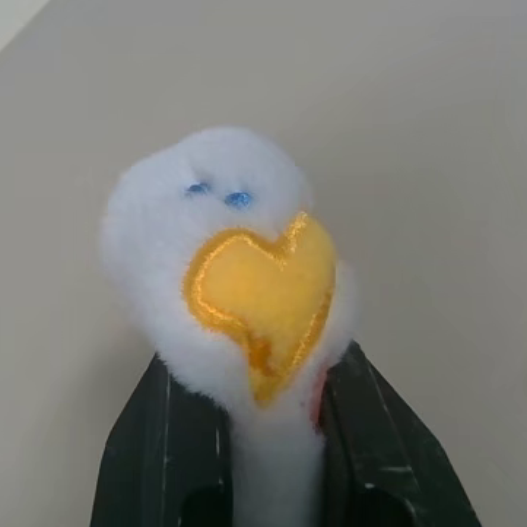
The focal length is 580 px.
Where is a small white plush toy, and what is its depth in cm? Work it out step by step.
Position in the image: (235, 283)
Endpoints: (176, 145), (319, 485)
Span in the image = √((319 − 176)² + (485 − 145)²) = 369 px
Actual span ≈ 4.9 cm
Distance from the camera = focal length × actual span ÷ span in the image = 580 × 4.9 ÷ 369 = 7.7 cm
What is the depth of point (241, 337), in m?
0.070
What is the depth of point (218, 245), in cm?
7.3
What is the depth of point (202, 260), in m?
0.072
